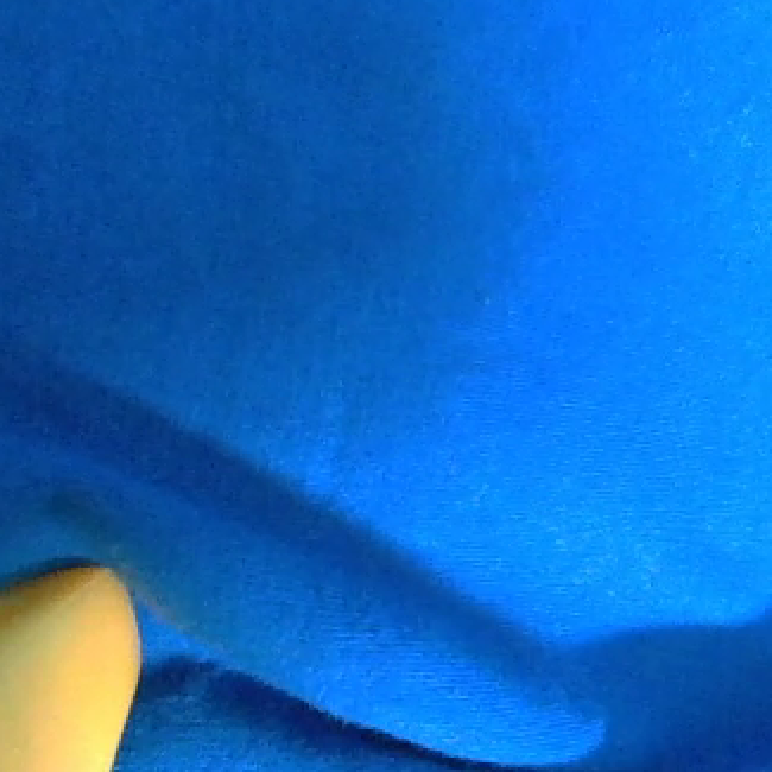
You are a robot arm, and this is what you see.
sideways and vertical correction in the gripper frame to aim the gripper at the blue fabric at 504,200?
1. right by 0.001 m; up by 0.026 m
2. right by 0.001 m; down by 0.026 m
1
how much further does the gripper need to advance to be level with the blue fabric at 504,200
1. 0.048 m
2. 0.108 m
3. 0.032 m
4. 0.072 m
1
